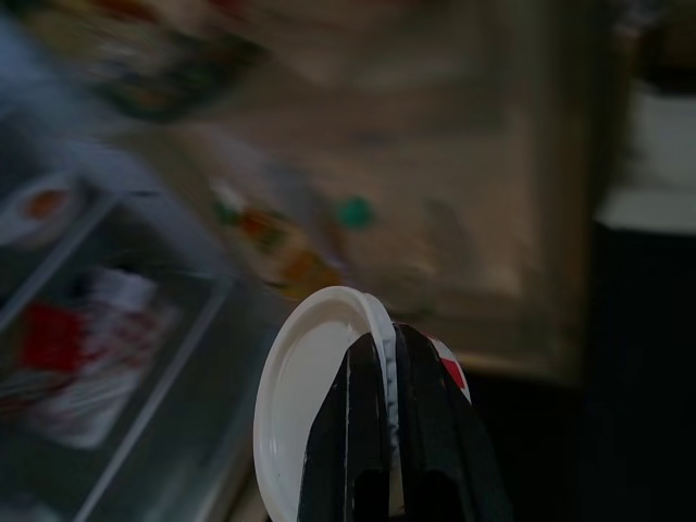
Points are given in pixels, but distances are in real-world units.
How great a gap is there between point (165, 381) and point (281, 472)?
2.026ft

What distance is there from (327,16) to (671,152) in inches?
36.99

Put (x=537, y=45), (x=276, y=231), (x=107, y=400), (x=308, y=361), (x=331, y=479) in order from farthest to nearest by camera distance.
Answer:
(x=107, y=400) > (x=276, y=231) > (x=537, y=45) > (x=308, y=361) > (x=331, y=479)

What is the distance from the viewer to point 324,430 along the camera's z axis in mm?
78

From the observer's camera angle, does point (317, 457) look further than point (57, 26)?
No

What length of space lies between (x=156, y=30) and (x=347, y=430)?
11.05 inches

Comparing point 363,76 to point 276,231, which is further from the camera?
point 276,231

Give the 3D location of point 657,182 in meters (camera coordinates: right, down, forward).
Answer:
(0.610, -0.146, 0.863)

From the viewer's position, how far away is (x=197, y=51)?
268 mm

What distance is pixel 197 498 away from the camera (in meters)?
0.729

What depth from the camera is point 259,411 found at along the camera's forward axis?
155 millimetres

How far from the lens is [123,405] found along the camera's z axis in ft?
2.157

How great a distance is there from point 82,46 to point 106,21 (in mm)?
31

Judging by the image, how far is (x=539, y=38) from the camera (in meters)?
0.224

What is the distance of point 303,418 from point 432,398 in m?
0.079

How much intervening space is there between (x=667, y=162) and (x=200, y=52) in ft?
3.131

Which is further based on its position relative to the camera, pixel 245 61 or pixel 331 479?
pixel 245 61

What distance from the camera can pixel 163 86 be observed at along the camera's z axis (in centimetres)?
29.1

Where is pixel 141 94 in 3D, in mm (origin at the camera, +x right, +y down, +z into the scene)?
(-143, -111, 299)

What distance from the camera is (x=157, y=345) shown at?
70.2cm

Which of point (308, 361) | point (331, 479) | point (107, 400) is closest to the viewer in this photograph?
point (331, 479)

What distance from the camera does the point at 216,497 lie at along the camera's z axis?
75.3 cm

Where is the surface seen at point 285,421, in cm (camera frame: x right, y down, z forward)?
(-2.3, 5.8, 15.3)
